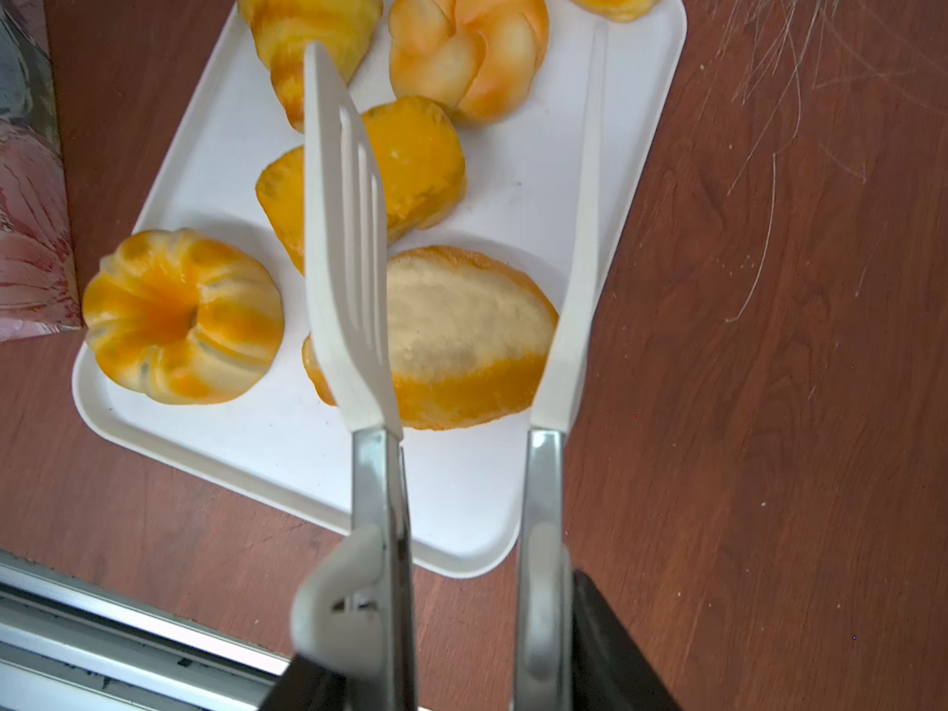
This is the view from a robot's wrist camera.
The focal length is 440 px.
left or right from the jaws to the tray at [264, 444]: left
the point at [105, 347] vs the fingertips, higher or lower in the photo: higher
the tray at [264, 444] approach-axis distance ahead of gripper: 5.7 in
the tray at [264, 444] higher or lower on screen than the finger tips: higher
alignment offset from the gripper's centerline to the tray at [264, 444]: 4.8 in left; 2.9 in down
